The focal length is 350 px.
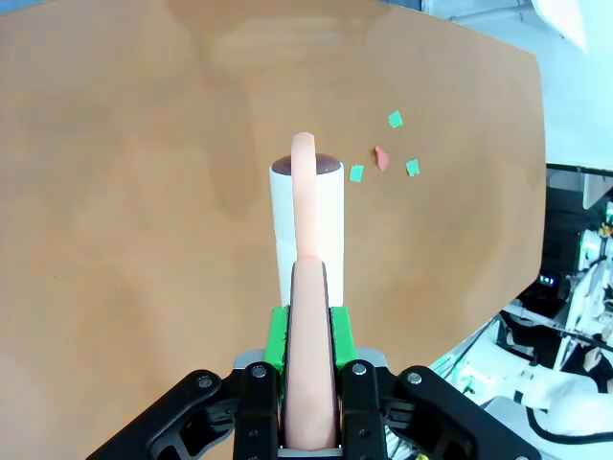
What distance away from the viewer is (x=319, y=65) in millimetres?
350

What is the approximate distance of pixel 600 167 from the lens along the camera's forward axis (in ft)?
3.23

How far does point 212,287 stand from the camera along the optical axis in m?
0.34

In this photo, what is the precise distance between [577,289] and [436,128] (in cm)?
158.3

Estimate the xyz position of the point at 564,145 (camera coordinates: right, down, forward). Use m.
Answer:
(1.040, -0.362, 1.089)

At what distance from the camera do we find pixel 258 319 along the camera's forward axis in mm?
370

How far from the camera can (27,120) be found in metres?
0.22

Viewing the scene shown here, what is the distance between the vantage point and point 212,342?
346 millimetres

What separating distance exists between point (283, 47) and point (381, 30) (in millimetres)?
149

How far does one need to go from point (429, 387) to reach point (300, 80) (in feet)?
1.08

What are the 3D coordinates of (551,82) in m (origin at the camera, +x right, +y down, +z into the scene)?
(0.969, -0.602, 1.034)

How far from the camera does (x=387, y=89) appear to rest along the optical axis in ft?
1.33

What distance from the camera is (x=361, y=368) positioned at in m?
0.10

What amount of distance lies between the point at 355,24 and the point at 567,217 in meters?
1.71

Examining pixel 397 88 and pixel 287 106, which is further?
pixel 397 88

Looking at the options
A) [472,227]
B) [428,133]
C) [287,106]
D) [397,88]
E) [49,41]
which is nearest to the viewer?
[49,41]

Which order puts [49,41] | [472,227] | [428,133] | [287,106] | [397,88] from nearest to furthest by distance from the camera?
[49,41] < [287,106] < [397,88] < [428,133] < [472,227]

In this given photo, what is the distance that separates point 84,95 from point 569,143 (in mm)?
1512

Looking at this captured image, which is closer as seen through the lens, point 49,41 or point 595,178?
point 49,41

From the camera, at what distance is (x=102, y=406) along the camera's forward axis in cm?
28.9

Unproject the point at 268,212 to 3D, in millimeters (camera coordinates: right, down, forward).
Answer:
(-38, -24, 354)

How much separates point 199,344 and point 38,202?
211mm

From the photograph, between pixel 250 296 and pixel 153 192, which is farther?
pixel 250 296
